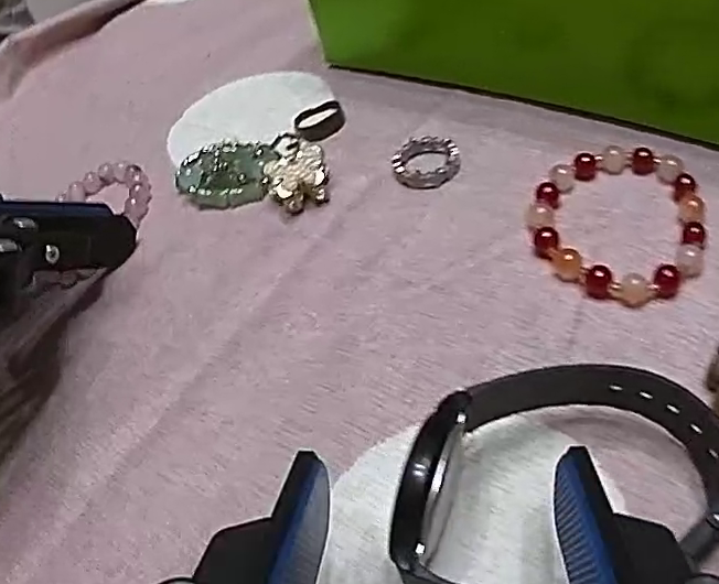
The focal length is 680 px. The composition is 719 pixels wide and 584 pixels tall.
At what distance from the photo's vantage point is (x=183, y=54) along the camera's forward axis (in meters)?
0.329

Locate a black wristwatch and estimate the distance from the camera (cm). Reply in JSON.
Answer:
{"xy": [421, 484], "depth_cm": 11.9}

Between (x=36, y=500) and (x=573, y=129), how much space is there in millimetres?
209

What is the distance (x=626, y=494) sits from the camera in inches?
5.43

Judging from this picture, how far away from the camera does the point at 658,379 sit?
134 millimetres

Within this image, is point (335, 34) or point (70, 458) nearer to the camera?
point (70, 458)

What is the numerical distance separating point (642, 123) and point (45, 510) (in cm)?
22.4

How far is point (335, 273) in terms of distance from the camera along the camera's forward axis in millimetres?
203

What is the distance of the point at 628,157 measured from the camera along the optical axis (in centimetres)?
20.3

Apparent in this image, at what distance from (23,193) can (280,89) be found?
127mm

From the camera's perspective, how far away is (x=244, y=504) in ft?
0.526

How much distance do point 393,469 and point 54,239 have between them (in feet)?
0.409

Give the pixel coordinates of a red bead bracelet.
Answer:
(545, 240)

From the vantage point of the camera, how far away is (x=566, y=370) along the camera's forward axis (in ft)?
0.451

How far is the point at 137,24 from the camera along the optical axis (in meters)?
0.373

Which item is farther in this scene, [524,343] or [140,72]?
[140,72]

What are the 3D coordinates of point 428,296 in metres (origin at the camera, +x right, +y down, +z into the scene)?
(0.019, 0.001, 0.189)

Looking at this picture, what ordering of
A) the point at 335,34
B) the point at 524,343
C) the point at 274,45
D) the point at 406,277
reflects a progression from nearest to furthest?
1. the point at 524,343
2. the point at 406,277
3. the point at 335,34
4. the point at 274,45

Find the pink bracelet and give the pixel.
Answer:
(115, 176)

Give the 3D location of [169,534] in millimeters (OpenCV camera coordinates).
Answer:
(-49, 61, 159)
